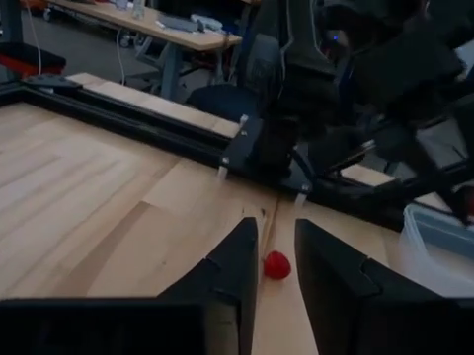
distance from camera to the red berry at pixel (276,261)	0.291 m
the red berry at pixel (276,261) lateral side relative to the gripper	right
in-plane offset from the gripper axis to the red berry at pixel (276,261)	right 0.017 m; down 0.114 m
